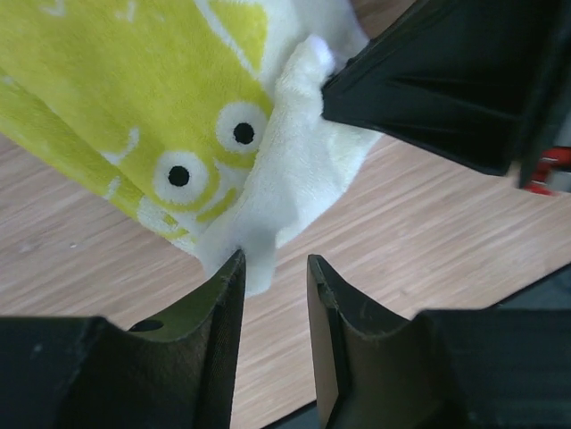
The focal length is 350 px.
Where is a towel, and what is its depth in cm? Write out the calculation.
Location: (175, 106)
Opposite edges: (24, 147), (369, 147)
Apparent size = 369 - 24 = 345 px
Physical size ~ 15.0 cm
Distance from the camera = focal length * physical size / apparent size = 350 * 15.0 / 345 = 15.2 cm
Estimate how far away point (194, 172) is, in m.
0.158
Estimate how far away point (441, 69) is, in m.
0.119
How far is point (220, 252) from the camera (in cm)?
15.8
